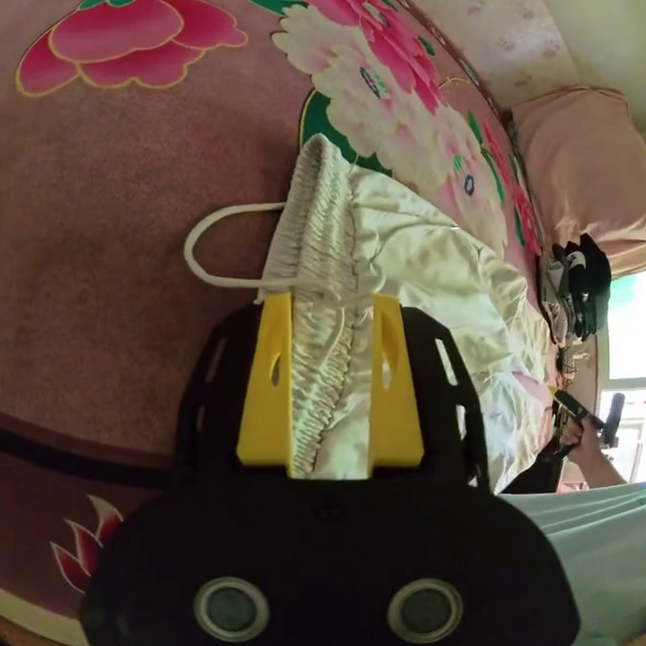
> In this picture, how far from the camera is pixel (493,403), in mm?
I'd estimate 439 millimetres.
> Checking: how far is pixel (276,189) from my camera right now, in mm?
It's 218 millimetres away.
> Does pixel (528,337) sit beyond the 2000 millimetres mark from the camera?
No
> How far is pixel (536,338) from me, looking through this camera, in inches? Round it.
The camera is 28 inches from pixel (536,338).
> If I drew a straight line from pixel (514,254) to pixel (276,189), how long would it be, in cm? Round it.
The distance is about 81 centimetres.
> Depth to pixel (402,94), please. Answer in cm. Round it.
Pixel (402,94) sits about 40 centimetres away.
